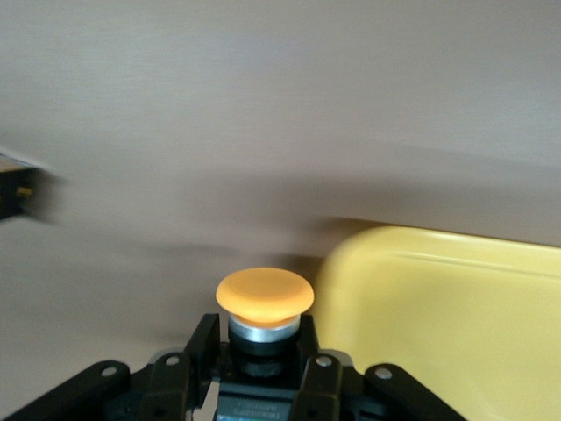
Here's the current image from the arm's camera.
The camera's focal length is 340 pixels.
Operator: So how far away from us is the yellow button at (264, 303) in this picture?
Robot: 12.4 cm.
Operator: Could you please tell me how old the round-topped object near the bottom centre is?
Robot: Sorry, the photo can't show its age.
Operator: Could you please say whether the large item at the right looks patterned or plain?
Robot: Plain, with a rounded corner and raised rim.
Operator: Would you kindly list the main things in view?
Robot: Orange-yellow domed object, black gripper, yellow tray-like object, dark object at left edge, grey surface.
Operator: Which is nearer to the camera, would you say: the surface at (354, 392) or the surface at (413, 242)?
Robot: The surface at (354, 392).
